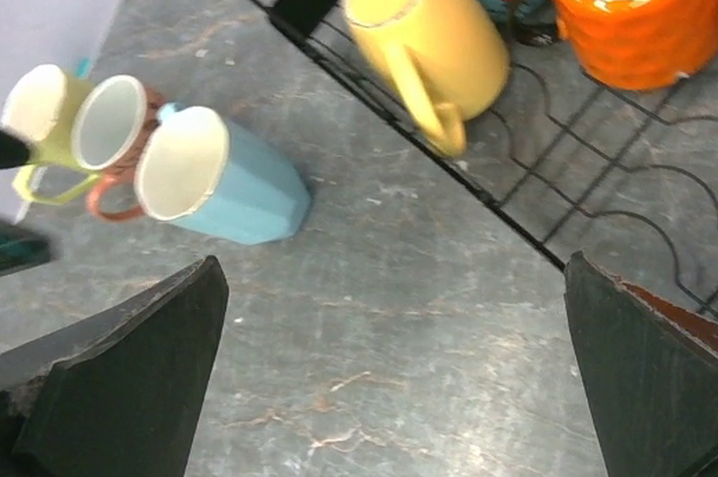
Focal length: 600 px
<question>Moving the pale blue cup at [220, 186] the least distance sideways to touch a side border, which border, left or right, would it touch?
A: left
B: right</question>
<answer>A</answer>
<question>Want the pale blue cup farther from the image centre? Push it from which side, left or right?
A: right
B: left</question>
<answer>A</answer>
